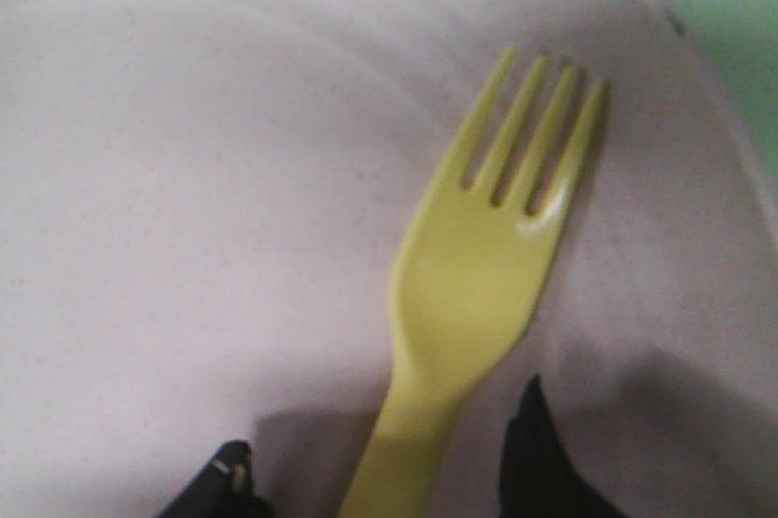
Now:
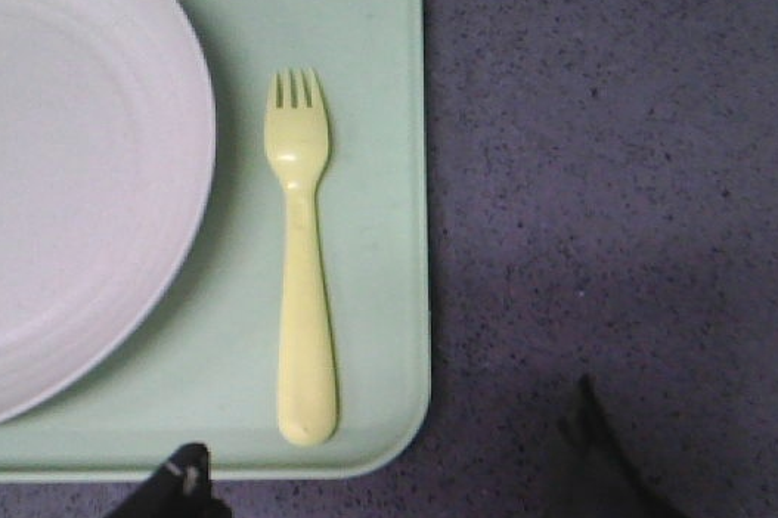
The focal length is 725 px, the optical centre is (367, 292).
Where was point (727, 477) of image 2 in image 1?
out of view
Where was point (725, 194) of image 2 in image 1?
out of view
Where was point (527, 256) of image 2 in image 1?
out of view
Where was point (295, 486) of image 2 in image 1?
out of view
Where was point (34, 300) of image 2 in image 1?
out of view
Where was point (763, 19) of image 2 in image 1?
out of view
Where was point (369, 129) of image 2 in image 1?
out of view
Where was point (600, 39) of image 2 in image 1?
out of view
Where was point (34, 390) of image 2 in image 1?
out of view
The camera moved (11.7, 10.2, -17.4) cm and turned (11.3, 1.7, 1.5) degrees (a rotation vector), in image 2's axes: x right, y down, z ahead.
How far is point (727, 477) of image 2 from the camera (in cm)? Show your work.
Match in image 1: out of view, so can't triangulate
Depth ≈ 26.8 cm
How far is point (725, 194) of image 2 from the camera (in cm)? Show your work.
Match in image 1: out of view, so can't triangulate
Depth ≈ 29.4 cm
